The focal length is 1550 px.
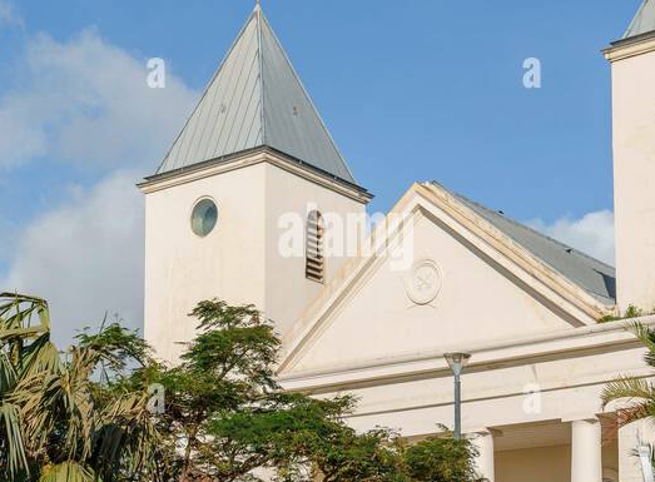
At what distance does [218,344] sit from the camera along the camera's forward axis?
2371 centimetres

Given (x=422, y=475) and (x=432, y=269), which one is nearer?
(x=422, y=475)

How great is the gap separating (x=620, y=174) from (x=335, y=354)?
8.50 meters

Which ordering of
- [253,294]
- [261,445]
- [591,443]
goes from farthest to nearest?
[253,294]
[591,443]
[261,445]

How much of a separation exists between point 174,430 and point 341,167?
21.6 meters

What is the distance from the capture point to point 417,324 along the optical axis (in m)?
36.7

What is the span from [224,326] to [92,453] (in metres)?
4.25

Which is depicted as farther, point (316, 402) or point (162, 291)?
point (162, 291)

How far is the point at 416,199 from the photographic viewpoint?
122 ft

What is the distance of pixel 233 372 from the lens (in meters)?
24.4

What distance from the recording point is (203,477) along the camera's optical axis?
23879 millimetres

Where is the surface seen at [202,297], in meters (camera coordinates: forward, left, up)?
(42.52, 3.43, -1.55)

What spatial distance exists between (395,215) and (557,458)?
715 centimetres

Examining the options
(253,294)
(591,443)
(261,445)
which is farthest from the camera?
(253,294)

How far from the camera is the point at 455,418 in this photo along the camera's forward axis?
30.2 meters

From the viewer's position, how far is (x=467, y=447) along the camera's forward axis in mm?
26894

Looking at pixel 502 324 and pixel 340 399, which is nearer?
pixel 340 399

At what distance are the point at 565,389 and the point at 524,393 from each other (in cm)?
101

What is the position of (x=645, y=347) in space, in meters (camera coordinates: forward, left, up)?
(31.93, -6.59, -2.20)

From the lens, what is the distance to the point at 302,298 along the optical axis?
4229cm

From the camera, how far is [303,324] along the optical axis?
38491mm

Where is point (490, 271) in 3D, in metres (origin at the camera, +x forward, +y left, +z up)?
(35.64, -3.75, -0.70)

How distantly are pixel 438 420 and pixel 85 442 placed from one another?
16.2 meters
